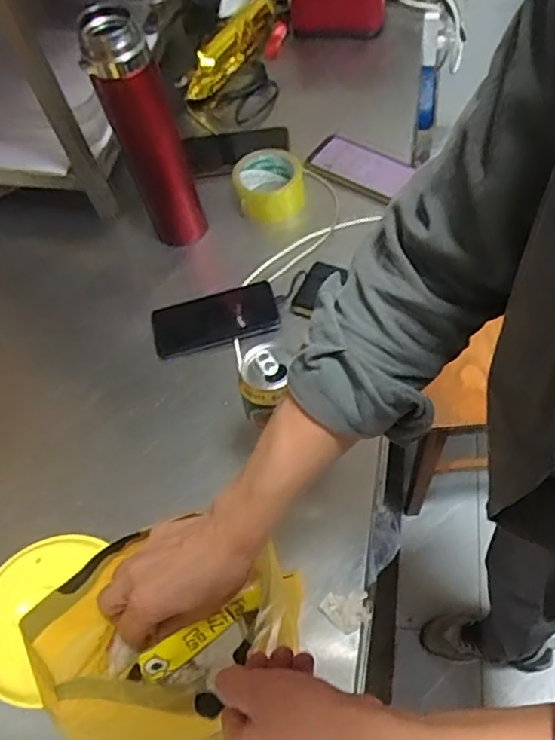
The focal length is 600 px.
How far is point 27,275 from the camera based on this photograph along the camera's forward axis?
96.4 cm

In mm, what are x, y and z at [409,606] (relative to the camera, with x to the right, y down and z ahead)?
(307, 546, 1262)

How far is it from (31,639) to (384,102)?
1083 millimetres

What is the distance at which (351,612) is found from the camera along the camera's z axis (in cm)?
57.3

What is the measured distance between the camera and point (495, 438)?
402mm

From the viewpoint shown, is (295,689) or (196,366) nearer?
(295,689)

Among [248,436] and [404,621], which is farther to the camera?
[404,621]

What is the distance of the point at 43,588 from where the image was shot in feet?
2.008

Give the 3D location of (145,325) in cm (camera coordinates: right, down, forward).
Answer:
(-16.7, -4.4, 86.1)

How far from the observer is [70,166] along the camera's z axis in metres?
0.932

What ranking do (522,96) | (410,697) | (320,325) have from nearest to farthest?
(522,96) < (320,325) < (410,697)

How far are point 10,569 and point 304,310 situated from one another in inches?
17.95

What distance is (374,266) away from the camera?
39.2 cm

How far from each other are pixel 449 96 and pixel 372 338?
1.108 meters

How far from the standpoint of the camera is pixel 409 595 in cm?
127.7

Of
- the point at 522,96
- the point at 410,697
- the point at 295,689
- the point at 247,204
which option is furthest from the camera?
the point at 410,697

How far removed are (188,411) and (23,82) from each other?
1.615 ft

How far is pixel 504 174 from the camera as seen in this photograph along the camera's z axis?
30.1 cm

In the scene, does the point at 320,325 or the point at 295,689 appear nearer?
the point at 295,689

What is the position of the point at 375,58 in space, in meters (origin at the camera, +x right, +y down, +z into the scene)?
(0.190, -0.532, 1.161)

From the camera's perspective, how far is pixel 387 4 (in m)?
1.168

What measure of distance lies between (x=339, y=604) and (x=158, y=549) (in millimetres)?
223

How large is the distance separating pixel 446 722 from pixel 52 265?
0.851 meters
